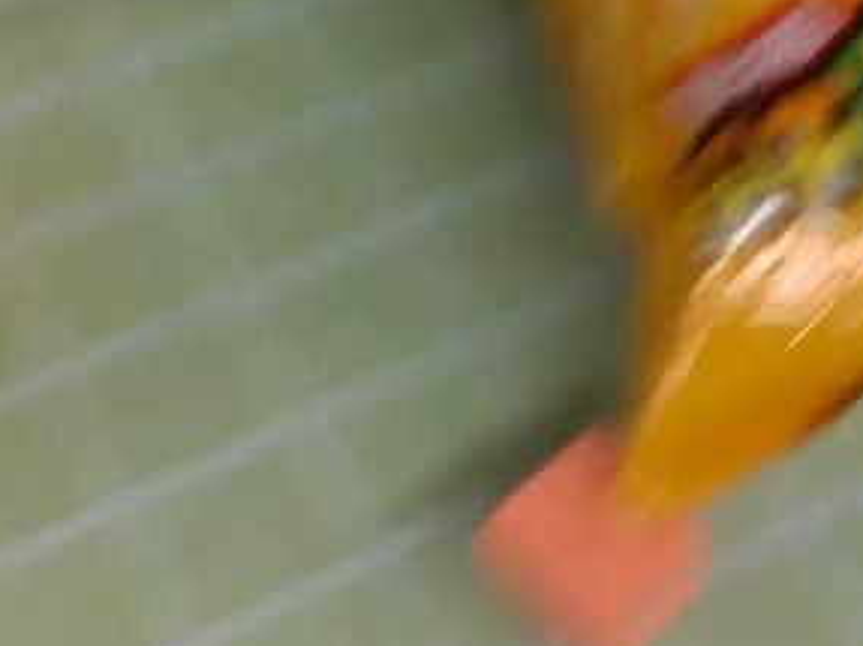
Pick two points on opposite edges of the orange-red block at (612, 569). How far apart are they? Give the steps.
True size ≈ 4.5 cm
Opposite edges: (529, 479), (664, 624)
Size in pixels = sqrt((664 - 529)^2 + (624 - 479)^2) = 198 px
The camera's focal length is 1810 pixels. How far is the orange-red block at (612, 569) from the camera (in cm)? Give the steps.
Depth = focal length * true size / size in pixels = 1810 * 4.5 / 198 = 41.1 cm
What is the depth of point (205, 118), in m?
0.493
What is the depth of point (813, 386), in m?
0.407
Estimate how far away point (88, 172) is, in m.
0.484
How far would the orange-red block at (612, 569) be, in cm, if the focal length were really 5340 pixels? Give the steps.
Depth = focal length * true size / size in pixels = 5340 * 4.5 / 198 = 121.4 cm
